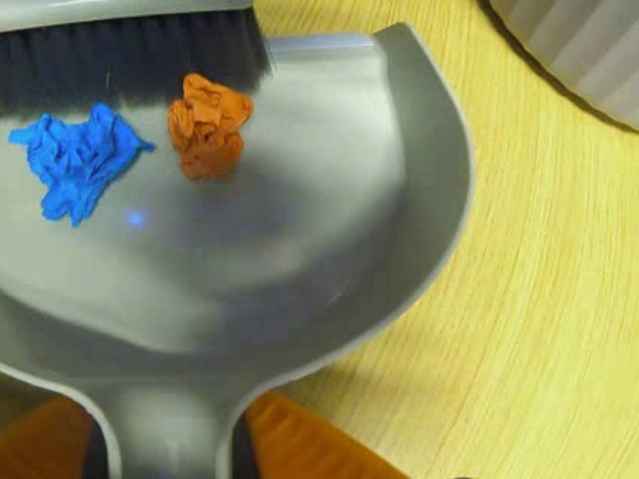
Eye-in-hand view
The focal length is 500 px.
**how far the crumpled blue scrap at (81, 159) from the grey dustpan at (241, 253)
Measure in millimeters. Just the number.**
68

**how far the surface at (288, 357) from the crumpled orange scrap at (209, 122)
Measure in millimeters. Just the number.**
91

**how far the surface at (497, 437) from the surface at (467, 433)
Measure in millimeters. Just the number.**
15

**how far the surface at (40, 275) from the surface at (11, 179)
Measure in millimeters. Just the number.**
44

